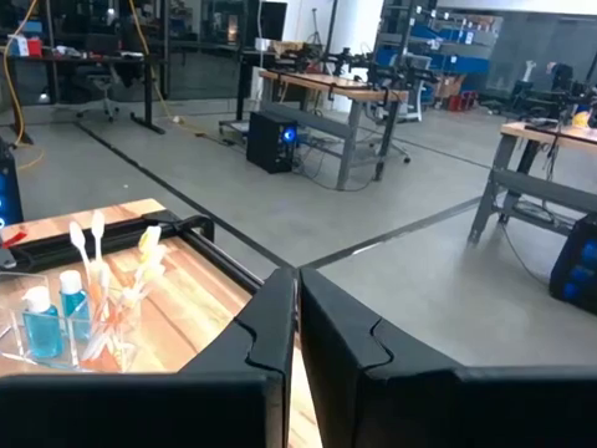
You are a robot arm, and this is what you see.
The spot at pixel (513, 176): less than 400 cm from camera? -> yes
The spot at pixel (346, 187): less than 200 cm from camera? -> no
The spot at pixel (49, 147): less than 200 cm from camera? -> no
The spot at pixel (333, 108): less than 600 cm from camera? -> yes
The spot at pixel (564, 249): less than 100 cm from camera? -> no
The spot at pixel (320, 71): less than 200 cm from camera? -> no
